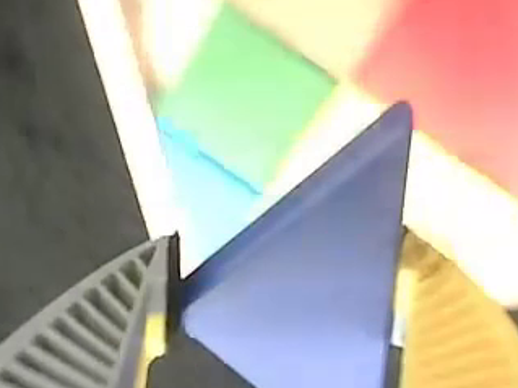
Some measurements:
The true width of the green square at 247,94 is 3 centimetres.
